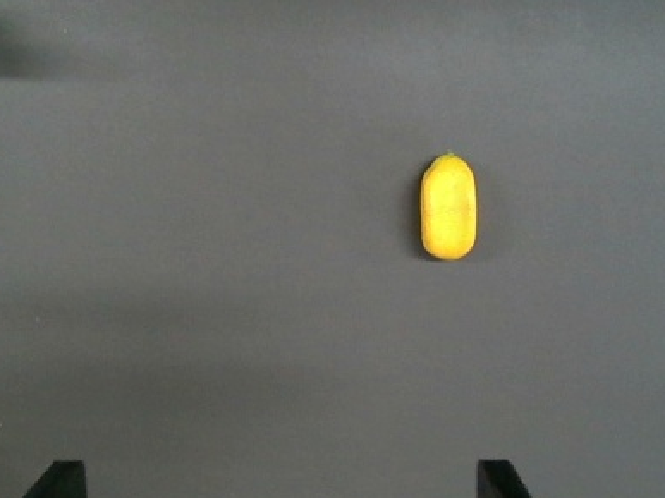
### how far away is the point at <609, 483> from the camera in this shot
Give it in centimeters. A rough figure will do. Number only.
63

### What is the depth value of the point at <103, 155>? Give it in centimeters. A rough figure will do. Number only.
56

### How far off is the point at <308, 361> from whoever took this picture? Give it in centimeters. A rough figure will do. Number only.
60

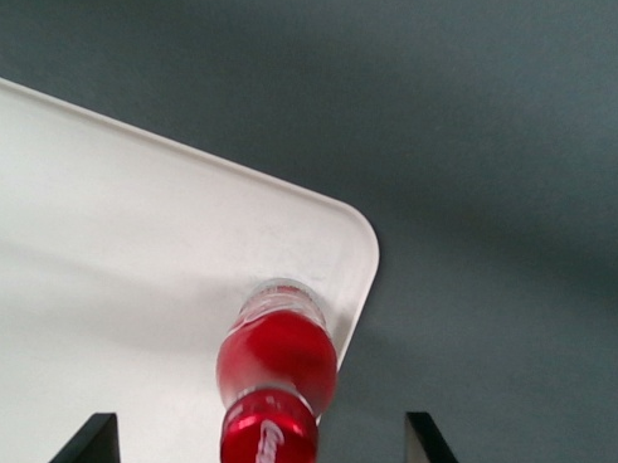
### how far away is the point at <544, 195> from the camera in this shot
Give it in centimeters. A rough figure will do. Number only.
33

### What is the depth value of the point at <9, 76>? Give it in centimeters. A rough figure will do. Number only.
30

### How far off is the point at <6, 111> from whoever took this picture? Give it in centimeters. A rough figure will do. Number only.
30

